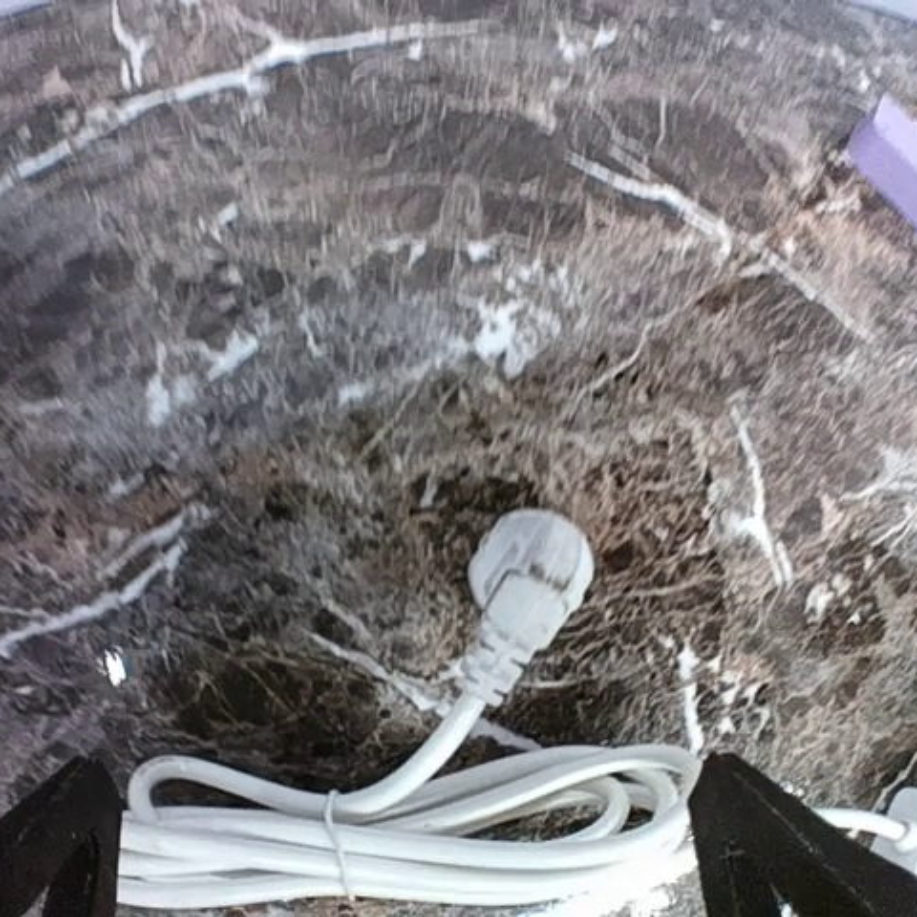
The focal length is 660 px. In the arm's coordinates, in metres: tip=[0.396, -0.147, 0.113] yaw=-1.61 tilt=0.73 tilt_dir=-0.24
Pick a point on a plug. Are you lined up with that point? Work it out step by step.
Plug: at (532, 564)
Where the gripper would land if lowered vertically: (367, 734)
Gap right in the picture ≈ 0.038 m
Gap up in the picture ≈ 0.047 m
Picture right, in the arm's axes = (cos(yaw), sin(yaw)) = (cos(-1.61), sin(-1.61)) = (-0.039, -0.999)
Picture up, in the arm's axes = (-sin(yaw), cos(yaw)) = (0.999, -0.039)
Move = gap right × picture right + gap up × picture up = 0.038 × (-0.039, -0.999) + 0.047 × (0.999, -0.039) = (0.045, -0.040) m
Target = tip + move = (0.396, -0.147) + (0.045, -0.040) = (0.441, -0.187) m
Distance to move = √(0.045² + (-0.040)²) = 0.060 m
Lined up (within 0.02 m)? 0.060 ≥ 0.02, so no
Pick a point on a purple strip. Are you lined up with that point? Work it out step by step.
Purple strip: at (910, 170)
Where the gripper would land if lowered vertically: (367, 734)
Gap right in the picture ≈ 0.290 m
Gap up in the picture ≈ 0.249 m
Picture right, in the arm's axes = (cos(yaw), sin(yaw)) = (cos(-1.61), sin(-1.61)) = (-0.039, -0.999)
Picture up, in the arm's axes = (-sin(yaw), cos(yaw)) = (0.999, -0.039)
Move = gap right × picture right + gap up × picture up = 0.290 × (-0.039, -0.999) + 0.249 × (0.999, -0.039) = (0.237, -0.299) m
Target = tip + move = (0.396, -0.147) + (0.237, -0.299) = (0.633, -0.446) m
Distance to move = √(0.237² + (-0.299)²) = 0.382 m
Lined up (within 0.02 m)? 0.382 ≥ 0.02, so no
